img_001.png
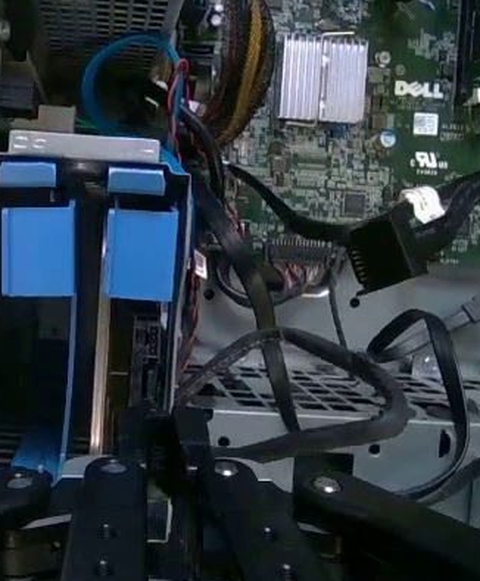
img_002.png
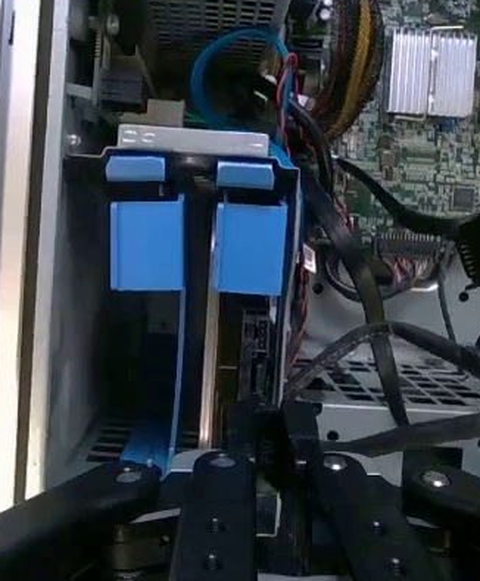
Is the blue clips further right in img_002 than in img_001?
Yes.
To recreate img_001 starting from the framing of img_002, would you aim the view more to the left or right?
Right.
